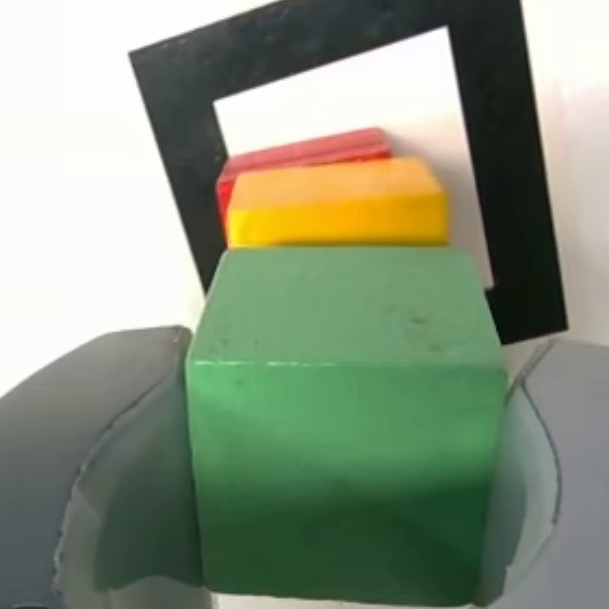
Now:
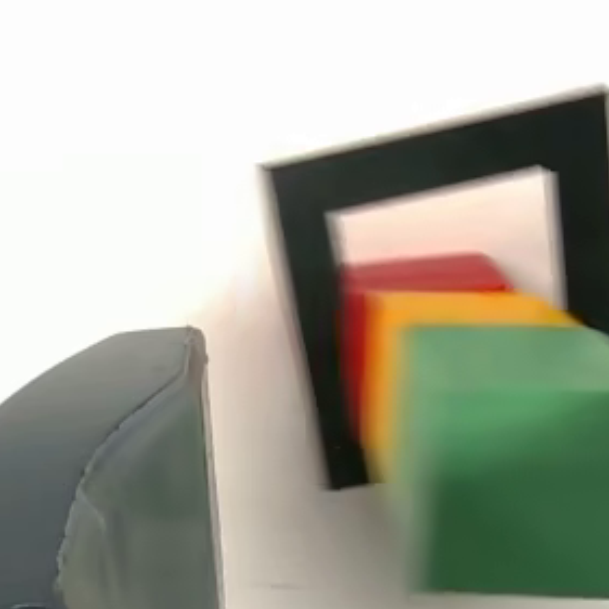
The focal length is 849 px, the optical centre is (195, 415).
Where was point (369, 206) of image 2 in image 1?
[258, 91]
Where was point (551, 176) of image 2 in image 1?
[451, 39]
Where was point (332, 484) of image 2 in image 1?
hidden
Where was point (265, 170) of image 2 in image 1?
[138, 58]
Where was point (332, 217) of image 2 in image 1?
[221, 106]
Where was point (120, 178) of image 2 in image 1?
out of view
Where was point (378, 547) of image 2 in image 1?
hidden
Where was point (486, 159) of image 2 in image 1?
[378, 25]
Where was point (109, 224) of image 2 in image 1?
out of view
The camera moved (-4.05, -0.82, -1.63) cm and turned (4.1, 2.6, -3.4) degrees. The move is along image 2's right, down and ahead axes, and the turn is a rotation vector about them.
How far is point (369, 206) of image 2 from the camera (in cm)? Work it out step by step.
Same point in image 1: (258, 91)
Lens distortion: small
Corrected for the turn = (258, 91) rotated by (-4.1, -2.6, 3.4) degrees = (235, 163)
Shift in x = 235 - 369 = -134 px
Pixels from centre = 235 - 195 = 40 px
Depth = (focal length · move right - pixels from centre · move ahead) / shift = (849 · (-4.05) - 40 · (-1.63)) / (-134) = (-3438.45 - (-65.2)) / (-134) = -3373.25 / (-134) = 25.2 cm
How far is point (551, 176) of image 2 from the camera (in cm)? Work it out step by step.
Same point in image 1: (451, 39)
Lens distortion: small
Corrected for the turn = (451, 39) rotated by (-4.1, -2.6, 3.4) degrees = (422, 128)
Shift in x = 422 - 551 = -129 px
Pixels from centre = 422 - 195 = 227 px
Depth = (focal length · move right - pixels from centre · move ahead) / shift = (849 · (-4.05) - 227 · (-1.63)) / (-129) = (-3438.45 - (-370.01)) / (-129) = -3068.44 / (-129) = 23.8 cm
